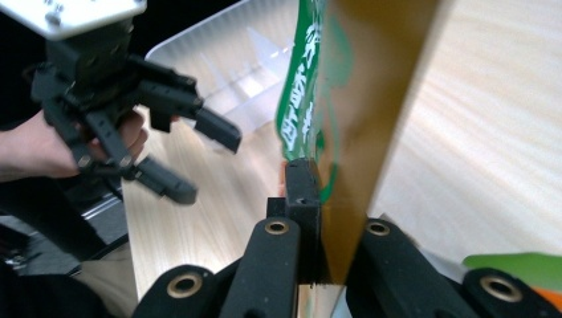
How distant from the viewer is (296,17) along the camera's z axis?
1.413ft

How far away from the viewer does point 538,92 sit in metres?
0.283

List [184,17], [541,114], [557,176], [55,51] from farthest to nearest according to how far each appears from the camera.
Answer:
1. [184,17]
2. [541,114]
3. [557,176]
4. [55,51]

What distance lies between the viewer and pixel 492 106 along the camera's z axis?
0.287 meters

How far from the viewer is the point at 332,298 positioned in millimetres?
71

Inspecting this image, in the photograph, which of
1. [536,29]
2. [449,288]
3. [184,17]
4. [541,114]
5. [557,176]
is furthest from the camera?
[184,17]

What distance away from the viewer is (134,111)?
0.795 ft

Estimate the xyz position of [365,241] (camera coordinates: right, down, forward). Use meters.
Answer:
(0.019, 0.019, 0.066)

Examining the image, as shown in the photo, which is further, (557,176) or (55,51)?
(557,176)

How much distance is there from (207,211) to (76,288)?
21.5 cm

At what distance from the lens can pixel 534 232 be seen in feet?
0.683

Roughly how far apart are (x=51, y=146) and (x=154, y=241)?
0.424 feet

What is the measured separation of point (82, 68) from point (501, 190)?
0.325 meters

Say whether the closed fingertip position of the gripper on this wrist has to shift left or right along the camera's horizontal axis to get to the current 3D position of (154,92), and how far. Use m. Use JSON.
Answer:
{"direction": "left", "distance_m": 0.106}

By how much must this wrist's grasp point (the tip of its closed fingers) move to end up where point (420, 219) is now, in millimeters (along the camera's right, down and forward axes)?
(106, 43, 124)

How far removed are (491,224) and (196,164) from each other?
0.296 metres

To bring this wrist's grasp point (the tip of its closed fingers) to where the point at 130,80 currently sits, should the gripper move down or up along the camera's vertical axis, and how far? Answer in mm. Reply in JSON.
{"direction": "up", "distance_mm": 67}

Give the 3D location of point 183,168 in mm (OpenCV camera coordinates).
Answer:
(-118, 12, 351)

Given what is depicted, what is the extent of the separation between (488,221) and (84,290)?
44.4 cm

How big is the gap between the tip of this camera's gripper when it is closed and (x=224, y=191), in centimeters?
21.2

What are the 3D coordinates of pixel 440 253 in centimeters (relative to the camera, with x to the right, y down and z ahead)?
(12.1, 7.2, 21.6)

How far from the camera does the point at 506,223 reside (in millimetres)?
217

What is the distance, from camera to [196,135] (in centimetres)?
38.3

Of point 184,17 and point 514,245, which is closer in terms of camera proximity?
point 514,245

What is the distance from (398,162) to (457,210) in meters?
0.066

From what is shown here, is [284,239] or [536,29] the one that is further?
[536,29]

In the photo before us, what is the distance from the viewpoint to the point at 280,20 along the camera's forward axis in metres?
0.423
